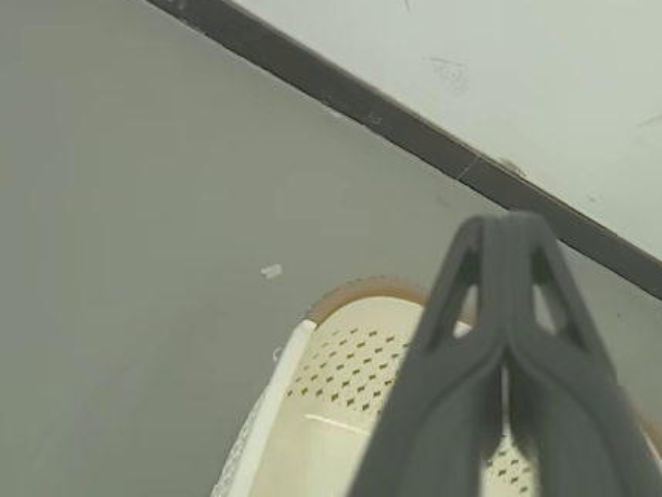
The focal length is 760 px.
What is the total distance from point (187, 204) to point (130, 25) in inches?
6.84

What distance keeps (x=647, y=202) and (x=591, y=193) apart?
57mm

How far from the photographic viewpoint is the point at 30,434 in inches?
19.84

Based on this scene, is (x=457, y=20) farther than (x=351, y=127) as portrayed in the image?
No

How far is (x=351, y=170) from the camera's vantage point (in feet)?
2.311

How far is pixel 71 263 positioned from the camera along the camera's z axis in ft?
1.839

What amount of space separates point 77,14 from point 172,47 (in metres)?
0.076

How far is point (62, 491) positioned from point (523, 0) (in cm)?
45.3

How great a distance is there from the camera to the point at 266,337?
1.946 feet

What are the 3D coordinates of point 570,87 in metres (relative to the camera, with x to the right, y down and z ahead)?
(0.206, -0.138, 0.627)

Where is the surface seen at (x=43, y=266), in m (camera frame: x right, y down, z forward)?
(-0.182, 0.009, 0.552)

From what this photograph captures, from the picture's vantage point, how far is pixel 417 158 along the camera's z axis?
0.748m

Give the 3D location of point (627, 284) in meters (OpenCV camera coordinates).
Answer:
(0.321, 0.046, 0.796)

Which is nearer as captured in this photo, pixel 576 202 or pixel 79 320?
pixel 79 320

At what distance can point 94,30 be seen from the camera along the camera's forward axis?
2.152 ft

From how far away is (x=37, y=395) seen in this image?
51.6 cm

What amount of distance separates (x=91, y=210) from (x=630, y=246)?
20.06 inches

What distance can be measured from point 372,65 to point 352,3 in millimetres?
66

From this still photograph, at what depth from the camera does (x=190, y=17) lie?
69.1cm

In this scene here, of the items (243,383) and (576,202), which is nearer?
(243,383)

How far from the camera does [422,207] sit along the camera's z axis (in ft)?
2.369
